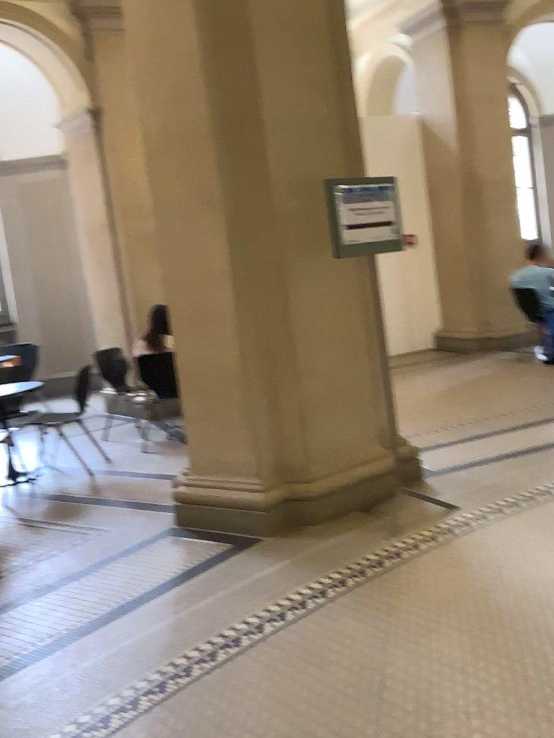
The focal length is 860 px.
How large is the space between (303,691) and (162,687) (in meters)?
0.52

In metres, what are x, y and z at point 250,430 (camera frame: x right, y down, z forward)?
(-0.14, 0.33, 4.72)

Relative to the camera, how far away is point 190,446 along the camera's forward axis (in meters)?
4.88

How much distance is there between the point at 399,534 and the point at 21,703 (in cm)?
194

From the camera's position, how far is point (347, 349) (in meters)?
4.87

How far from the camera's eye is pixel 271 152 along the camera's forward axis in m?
4.56

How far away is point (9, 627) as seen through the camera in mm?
3848

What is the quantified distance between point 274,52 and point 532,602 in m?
3.04

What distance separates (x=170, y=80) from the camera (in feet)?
15.0

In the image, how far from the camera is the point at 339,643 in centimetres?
323

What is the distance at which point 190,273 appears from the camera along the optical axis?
4688 mm

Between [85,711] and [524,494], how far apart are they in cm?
261

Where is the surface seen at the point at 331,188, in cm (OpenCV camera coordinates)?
(27, -91, 432)

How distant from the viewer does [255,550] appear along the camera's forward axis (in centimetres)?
439

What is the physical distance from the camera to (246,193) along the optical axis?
4.56 m

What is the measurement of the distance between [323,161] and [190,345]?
4.12 ft

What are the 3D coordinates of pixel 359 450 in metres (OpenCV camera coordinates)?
(0.47, 0.47, 4.94)

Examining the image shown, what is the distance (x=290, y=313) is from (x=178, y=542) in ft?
4.47
